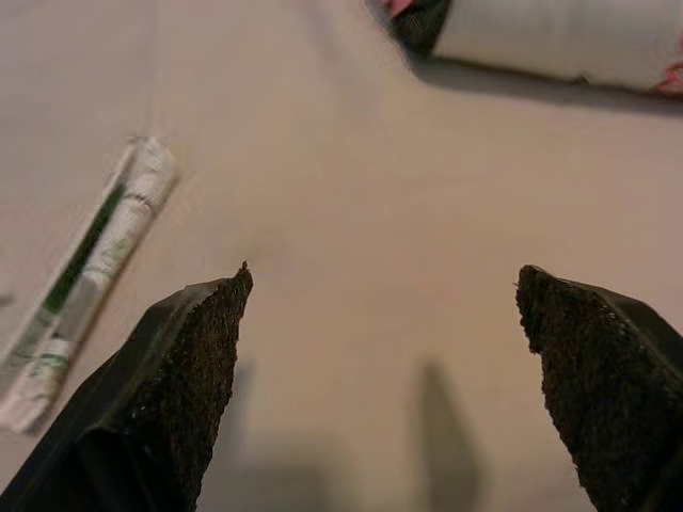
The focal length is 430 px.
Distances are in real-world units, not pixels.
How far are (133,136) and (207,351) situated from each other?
8.76 inches

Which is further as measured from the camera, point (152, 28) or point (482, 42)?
point (152, 28)

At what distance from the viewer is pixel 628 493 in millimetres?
66

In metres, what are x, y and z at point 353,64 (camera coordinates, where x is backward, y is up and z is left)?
(-0.291, 0.125, -0.007)

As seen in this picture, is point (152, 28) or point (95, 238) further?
point (152, 28)

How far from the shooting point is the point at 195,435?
73 mm

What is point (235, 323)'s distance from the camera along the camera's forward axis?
4.03 inches

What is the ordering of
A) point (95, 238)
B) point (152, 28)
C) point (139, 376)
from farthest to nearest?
point (152, 28) → point (95, 238) → point (139, 376)

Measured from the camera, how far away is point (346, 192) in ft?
0.744

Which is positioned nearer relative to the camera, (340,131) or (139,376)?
(139,376)

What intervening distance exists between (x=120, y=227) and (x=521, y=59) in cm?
24.0

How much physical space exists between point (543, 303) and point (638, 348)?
0.032 m

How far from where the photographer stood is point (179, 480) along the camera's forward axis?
2.62 inches

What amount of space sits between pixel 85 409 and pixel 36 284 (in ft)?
0.572

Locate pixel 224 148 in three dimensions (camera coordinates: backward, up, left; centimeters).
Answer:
(-24.9, 5.9, 6.8)

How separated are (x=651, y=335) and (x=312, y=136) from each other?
213mm

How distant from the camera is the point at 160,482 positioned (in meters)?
0.062

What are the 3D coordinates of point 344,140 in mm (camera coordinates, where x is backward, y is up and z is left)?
(-250, 64, -1)

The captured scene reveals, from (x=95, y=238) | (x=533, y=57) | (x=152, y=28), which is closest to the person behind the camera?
(x=95, y=238)

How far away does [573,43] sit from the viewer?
0.233 m

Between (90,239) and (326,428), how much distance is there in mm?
143

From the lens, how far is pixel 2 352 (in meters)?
0.179

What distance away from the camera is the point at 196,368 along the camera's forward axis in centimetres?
7.4
